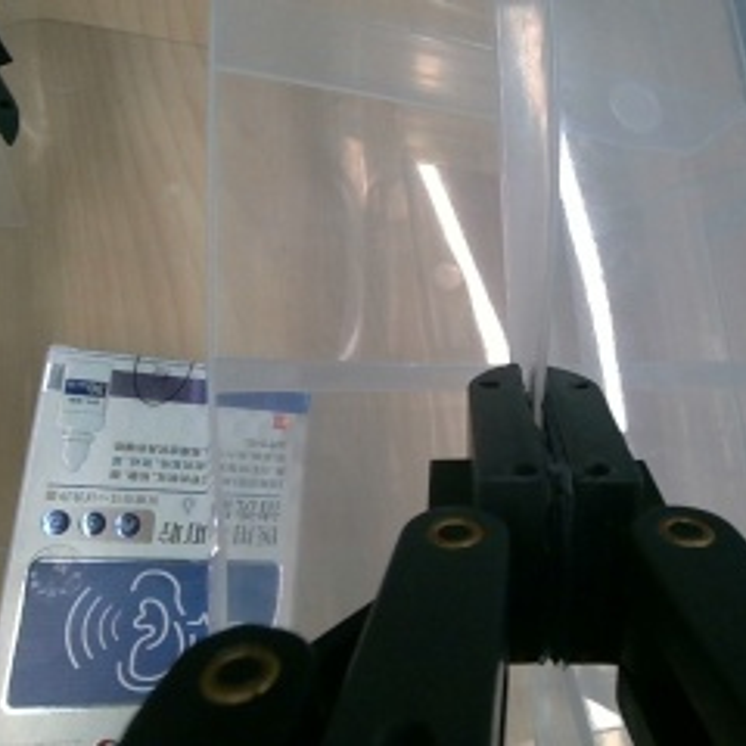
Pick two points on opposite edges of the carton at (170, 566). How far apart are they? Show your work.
Physical size ≈ 8.5 cm
Edges: (10, 539), (285, 587)
Apparent size = √((285 − 10)² + (587 − 539)²) = 279 px
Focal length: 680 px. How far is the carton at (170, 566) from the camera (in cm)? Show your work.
Depth = focal length × physical size / apparent size = 680 × 8.5 / 279 = 20.7 cm
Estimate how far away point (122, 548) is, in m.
0.22
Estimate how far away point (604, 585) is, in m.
0.08
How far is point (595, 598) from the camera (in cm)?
7.9
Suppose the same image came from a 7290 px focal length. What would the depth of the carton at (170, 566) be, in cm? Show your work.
Depth = focal length × physical size / apparent size = 7290 × 8.5 / 279 = 222.1 cm
